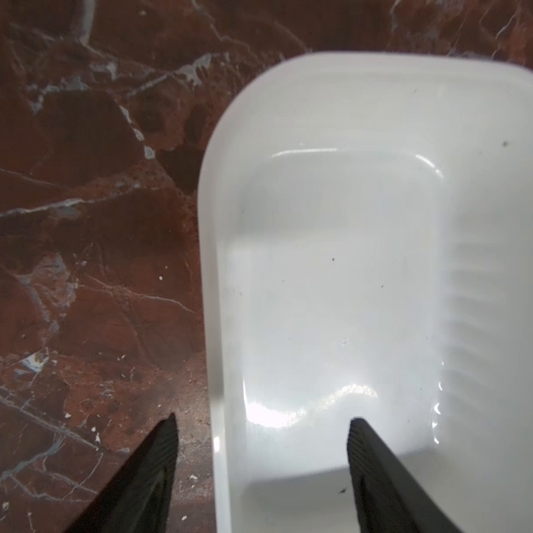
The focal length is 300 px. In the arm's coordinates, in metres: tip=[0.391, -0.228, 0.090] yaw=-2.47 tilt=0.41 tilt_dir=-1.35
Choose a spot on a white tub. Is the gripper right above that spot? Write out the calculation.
White tub: at (395, 187)
Spot straight below the gripper: (236, 342)
Gap right in the picture ~ 0.096 m
Gap up in the picture ~ 0.084 m
Picture right, in the arm's axes = (cos(yaw), sin(yaw)) = (cos(-2.47), sin(-2.47)) = (-0.783, -0.622)
Picture up, in the arm's axes = (-sin(yaw), cos(yaw)) = (0.622, -0.783)
Move = gap right * picture right + gap up * picture up = 0.096 * (-0.783, -0.622) + 0.084 * (0.622, -0.783) = (-0.023, -0.125) m
Goal = tip + move = (0.391, -0.228) + (-0.023, -0.125) = (0.368, -0.353) m
Length of the move = sqrt((-0.023)**2 + (-0.125)**2) = 0.127 m
Lined up (within 0.02 m)? 0.127 >= 0.02, so no
